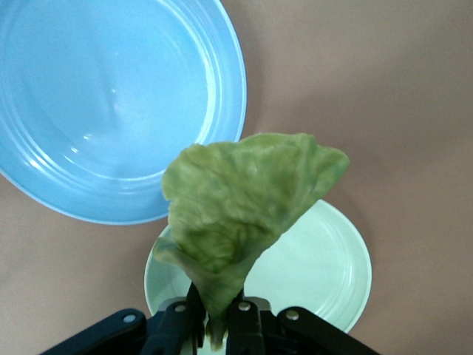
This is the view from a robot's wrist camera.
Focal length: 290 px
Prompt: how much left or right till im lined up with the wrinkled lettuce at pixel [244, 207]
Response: Right by 0.5 inches

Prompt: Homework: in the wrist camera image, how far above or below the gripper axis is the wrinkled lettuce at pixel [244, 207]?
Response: Up by 2.1 inches

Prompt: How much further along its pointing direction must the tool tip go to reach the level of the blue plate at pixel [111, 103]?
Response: Approximately 2.7 inches

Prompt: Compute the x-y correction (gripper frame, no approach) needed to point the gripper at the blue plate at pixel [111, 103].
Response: Left by 3.3 inches, then up by 4.3 inches

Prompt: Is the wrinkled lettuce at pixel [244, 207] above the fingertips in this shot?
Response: Yes

